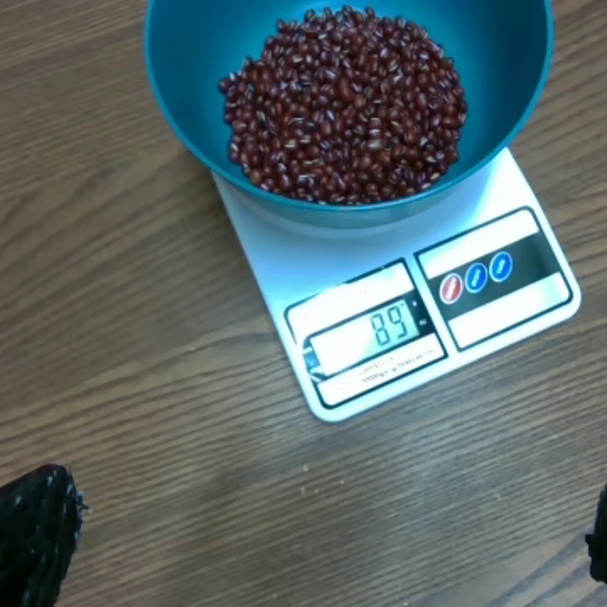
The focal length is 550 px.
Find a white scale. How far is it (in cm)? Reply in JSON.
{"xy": [402, 297], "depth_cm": 28.1}
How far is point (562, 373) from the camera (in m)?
0.289
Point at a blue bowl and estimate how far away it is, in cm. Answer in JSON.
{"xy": [491, 32], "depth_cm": 26.4}
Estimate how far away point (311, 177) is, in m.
0.259
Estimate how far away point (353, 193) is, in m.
0.259
